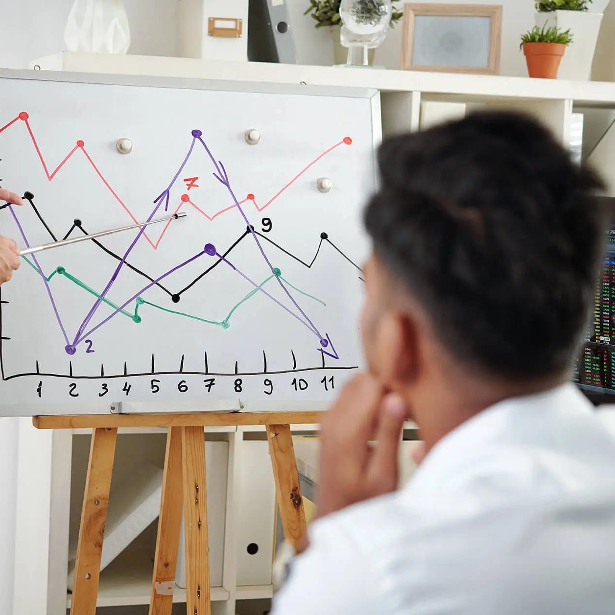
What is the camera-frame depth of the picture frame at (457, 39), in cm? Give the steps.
Edges: (402, 38), (500, 38)
Real size across the line of sight ~ 25.4 cm
Apparent size = 500 - 402 = 98 px
Focal length ~ 840 px
Distance from the camera = focal length * real size / apparent size = 840 * 25.4 / 98 = 217.7 cm
